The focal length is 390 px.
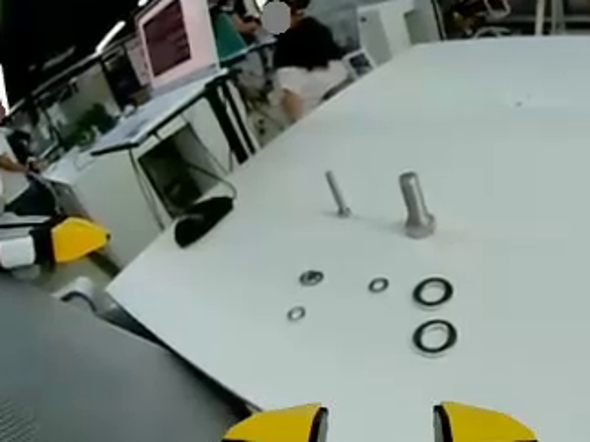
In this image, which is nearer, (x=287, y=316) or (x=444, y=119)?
(x=287, y=316)

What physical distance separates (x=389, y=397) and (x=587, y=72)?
0.761m

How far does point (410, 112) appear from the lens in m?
0.686

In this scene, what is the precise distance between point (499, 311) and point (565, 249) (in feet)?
0.315

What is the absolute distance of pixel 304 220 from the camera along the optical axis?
507 mm

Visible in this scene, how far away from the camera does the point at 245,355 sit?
35.1 centimetres

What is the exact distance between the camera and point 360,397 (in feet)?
0.873

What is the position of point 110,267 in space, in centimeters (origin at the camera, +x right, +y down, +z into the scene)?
(-135.8, 31.9, 258.0)

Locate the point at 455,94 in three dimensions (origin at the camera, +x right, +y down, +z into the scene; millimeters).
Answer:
(310, -257, 690)

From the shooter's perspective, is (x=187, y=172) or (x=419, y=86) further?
(x=187, y=172)

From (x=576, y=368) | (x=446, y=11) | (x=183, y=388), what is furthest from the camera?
(x=446, y=11)

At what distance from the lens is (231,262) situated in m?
0.497

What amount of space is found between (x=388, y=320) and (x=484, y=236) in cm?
13.2

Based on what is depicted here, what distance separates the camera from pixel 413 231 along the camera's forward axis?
38.9 cm

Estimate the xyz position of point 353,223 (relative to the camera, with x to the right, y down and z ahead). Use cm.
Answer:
(6.9, 0.3, 45.6)

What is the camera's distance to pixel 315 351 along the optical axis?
12.68 inches

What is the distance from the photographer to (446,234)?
373mm

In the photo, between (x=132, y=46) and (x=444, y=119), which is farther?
(x=132, y=46)

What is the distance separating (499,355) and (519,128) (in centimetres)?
39.2

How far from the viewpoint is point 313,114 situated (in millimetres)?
896

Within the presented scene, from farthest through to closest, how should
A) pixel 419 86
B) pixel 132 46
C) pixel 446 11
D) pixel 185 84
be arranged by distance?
pixel 132 46, pixel 446 11, pixel 185 84, pixel 419 86

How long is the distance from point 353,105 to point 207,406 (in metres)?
0.704

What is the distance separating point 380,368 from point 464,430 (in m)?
0.219
